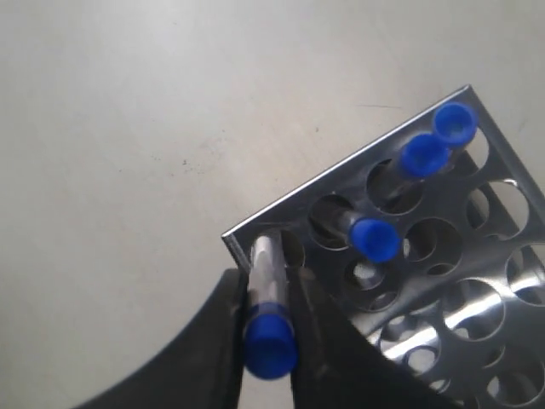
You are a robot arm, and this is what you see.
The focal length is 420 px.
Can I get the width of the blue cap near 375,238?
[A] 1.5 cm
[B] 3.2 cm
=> A
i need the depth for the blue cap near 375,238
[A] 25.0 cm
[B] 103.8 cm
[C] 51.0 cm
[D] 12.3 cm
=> D
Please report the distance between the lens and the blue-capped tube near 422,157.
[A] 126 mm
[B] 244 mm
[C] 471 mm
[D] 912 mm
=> A
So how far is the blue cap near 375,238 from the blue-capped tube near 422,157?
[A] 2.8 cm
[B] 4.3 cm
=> A
